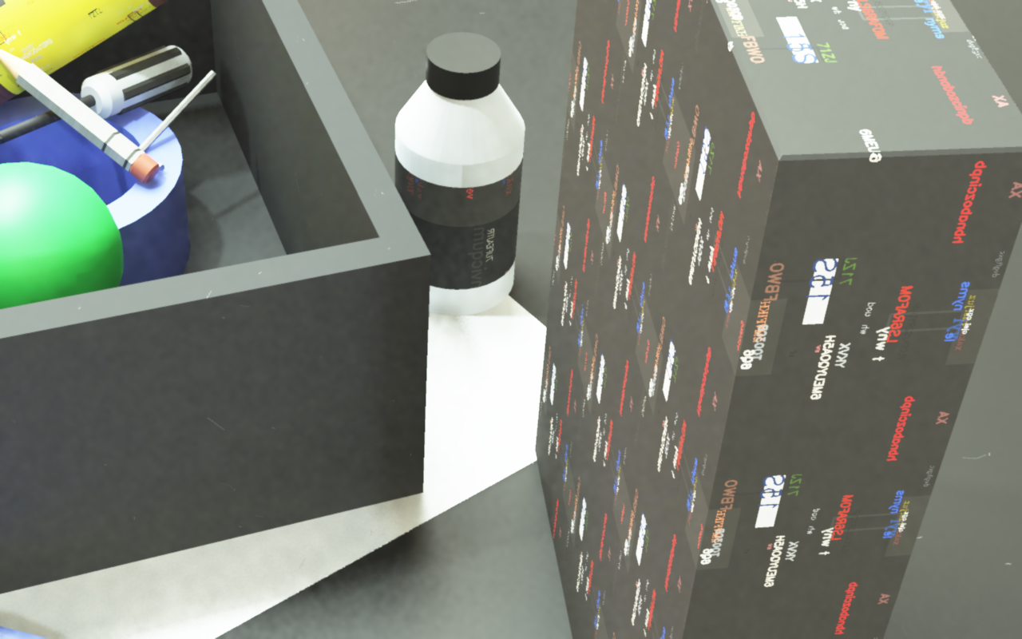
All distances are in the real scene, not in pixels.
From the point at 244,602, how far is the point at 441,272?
0.577 ft

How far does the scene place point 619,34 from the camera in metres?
0.465

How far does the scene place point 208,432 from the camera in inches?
22.88

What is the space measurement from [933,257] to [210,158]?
506 mm

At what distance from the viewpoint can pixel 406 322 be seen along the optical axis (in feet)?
1.906

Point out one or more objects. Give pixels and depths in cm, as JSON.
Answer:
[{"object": "hex key", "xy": [176, 113], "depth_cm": 71.8}, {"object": "pencil", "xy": [81, 118], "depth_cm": 68.9}]

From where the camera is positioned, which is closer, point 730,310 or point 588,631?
point 730,310

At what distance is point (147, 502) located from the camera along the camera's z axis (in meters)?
0.593

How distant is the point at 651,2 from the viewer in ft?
1.397

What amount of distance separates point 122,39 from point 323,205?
20.8 cm

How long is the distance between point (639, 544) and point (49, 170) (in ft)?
0.922

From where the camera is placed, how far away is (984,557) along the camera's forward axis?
63.6 cm

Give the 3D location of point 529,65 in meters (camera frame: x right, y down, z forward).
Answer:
(0.010, -0.134, 0.874)

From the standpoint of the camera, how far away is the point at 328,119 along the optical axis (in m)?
0.620

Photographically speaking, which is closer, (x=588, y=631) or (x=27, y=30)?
(x=588, y=631)

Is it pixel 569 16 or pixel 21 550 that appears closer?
pixel 21 550

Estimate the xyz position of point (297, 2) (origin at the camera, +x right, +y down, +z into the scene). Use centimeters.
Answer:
(-8.8, -13.0, 68.1)

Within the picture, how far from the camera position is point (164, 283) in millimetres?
545
